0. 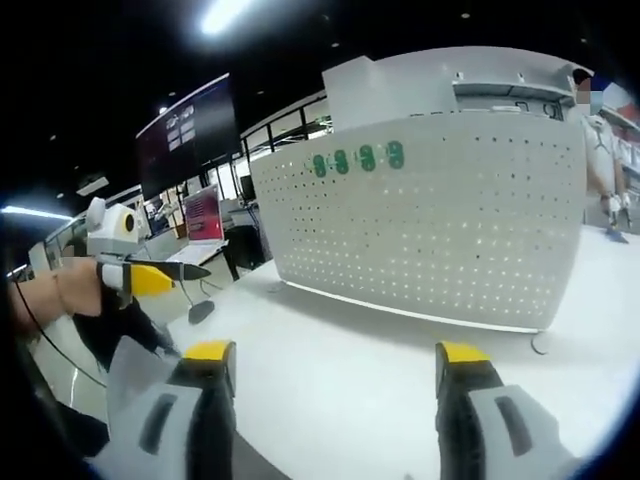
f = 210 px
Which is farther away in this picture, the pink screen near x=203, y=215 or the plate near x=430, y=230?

pink screen

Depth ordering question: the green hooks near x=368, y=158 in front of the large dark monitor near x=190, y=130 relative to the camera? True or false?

True.

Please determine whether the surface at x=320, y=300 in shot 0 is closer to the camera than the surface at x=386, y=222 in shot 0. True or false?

False.

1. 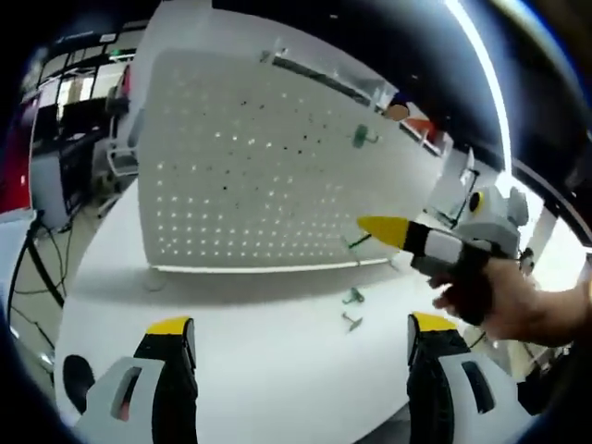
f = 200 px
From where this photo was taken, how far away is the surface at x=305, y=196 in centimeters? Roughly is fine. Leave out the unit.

35

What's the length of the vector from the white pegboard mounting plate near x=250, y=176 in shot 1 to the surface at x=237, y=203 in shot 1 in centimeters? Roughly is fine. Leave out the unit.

5

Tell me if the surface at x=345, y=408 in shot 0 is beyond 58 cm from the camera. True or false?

False.

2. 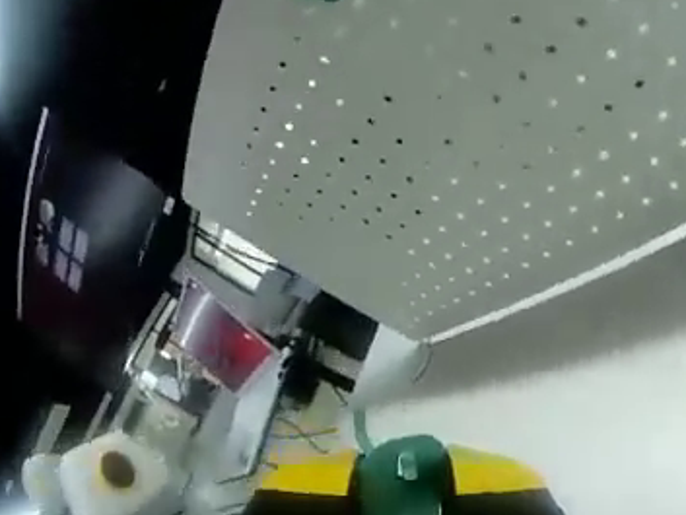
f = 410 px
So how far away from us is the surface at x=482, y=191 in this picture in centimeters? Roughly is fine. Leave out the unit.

30

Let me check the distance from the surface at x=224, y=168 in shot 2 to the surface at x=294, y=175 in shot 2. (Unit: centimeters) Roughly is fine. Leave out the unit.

9

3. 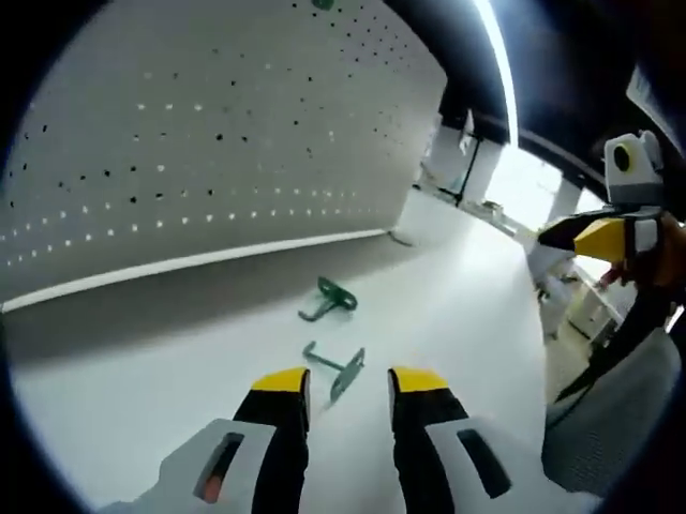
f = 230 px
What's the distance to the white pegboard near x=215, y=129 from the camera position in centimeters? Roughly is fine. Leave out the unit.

15

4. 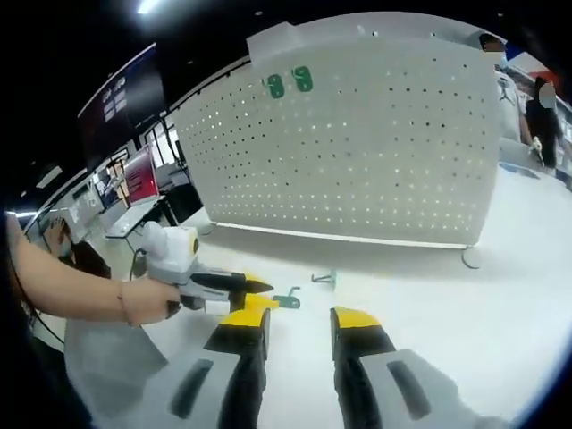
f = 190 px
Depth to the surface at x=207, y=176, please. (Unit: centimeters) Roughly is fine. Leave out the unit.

46

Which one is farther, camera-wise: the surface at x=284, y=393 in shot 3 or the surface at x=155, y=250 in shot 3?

surface at x=155, y=250 in shot 3

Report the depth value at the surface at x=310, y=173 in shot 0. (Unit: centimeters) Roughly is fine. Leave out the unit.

41

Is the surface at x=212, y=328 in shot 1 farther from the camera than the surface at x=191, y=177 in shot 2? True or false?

False.

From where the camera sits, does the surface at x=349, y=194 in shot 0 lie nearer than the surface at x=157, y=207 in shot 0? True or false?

True.

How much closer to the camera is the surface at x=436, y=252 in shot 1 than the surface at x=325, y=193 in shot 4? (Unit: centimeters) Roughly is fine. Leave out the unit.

22

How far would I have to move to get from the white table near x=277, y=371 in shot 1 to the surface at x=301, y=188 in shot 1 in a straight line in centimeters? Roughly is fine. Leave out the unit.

30

